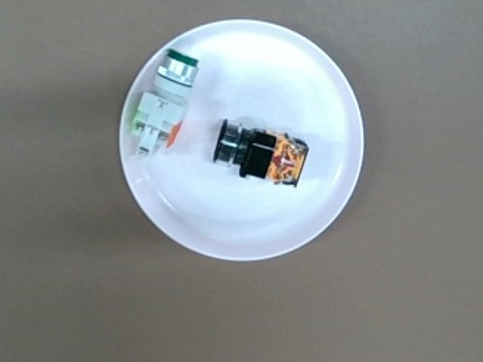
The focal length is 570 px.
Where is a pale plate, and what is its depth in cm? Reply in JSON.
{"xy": [263, 76], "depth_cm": 43.8}
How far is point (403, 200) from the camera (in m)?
0.46
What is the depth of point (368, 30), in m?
0.43
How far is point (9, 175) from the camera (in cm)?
46.3
